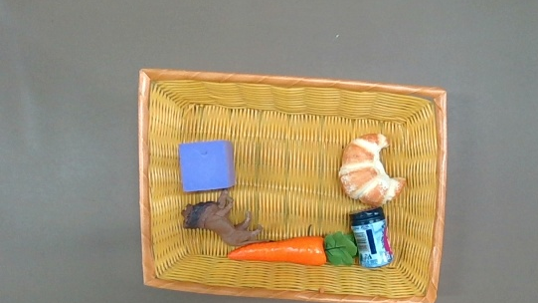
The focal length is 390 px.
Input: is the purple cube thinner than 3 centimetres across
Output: No.
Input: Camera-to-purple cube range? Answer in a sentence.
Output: I'd estimate 49.3 centimetres.
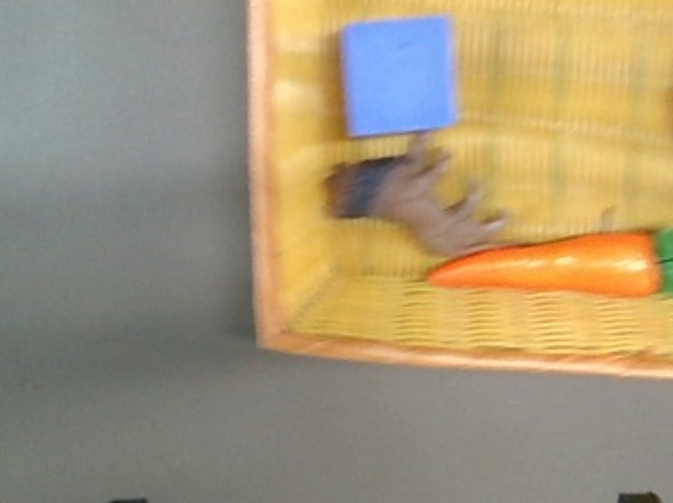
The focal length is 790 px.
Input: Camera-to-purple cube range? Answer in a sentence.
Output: I'd estimate 43.8 centimetres.
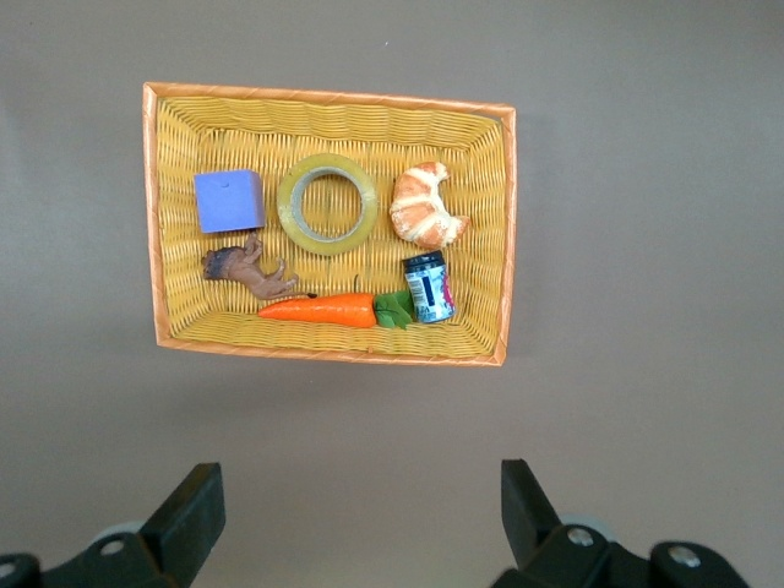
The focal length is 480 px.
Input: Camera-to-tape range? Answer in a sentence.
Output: I'd estimate 51.6 centimetres.
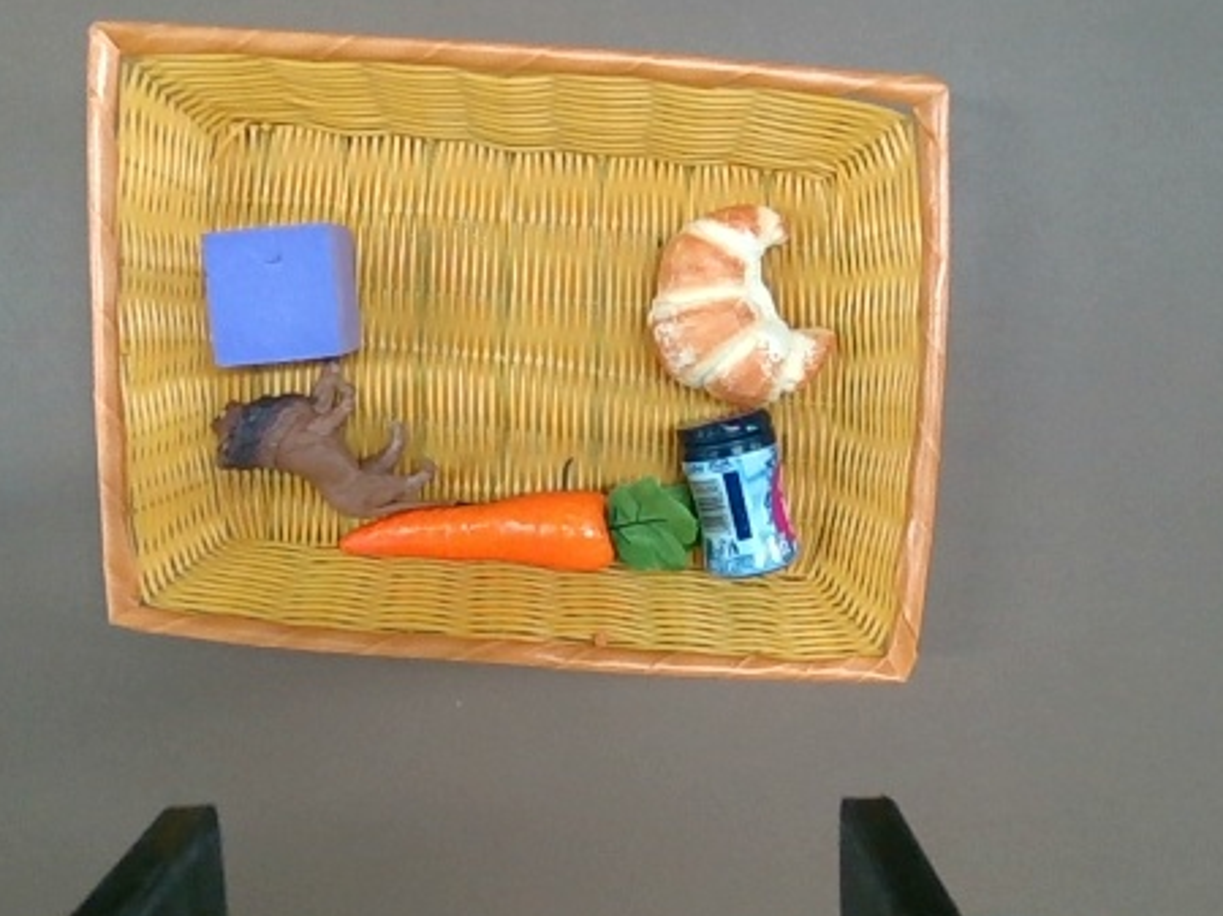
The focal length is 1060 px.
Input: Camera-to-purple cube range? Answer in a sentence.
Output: I'd estimate 48.3 centimetres.
